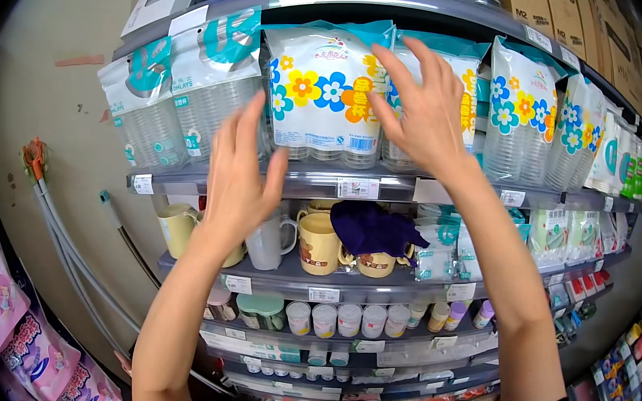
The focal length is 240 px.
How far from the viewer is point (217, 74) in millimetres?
275

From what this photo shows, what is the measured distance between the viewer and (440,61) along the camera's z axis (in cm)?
19.8

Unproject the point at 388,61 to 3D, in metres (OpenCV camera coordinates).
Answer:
(0.064, -0.136, 0.200)

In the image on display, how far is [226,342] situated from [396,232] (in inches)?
24.19

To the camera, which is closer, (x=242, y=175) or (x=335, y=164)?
(x=242, y=175)

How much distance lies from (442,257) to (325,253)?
23.5 cm

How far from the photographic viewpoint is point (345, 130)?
0.306 m

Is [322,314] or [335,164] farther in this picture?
[322,314]

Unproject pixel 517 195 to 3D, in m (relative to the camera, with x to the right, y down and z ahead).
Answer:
(0.333, -0.011, 0.312)

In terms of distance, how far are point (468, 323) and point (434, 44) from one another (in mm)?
675

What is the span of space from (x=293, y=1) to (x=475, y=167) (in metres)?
0.298

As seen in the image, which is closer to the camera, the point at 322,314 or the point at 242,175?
the point at 242,175

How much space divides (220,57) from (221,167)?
175 mm

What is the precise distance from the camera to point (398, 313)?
1.657ft

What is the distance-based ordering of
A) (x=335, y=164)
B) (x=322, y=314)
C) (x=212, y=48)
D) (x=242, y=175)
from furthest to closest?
(x=322, y=314), (x=335, y=164), (x=212, y=48), (x=242, y=175)

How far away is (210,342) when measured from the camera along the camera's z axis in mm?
622

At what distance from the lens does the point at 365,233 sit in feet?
1.327

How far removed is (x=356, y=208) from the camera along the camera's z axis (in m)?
0.424

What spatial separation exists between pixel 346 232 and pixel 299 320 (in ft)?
0.876

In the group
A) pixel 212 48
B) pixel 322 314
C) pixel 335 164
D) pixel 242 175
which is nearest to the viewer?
pixel 242 175

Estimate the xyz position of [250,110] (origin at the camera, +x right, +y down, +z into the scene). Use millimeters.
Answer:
(-67, -86, 212)

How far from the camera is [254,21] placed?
243 mm

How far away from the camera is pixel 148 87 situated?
0.903 feet
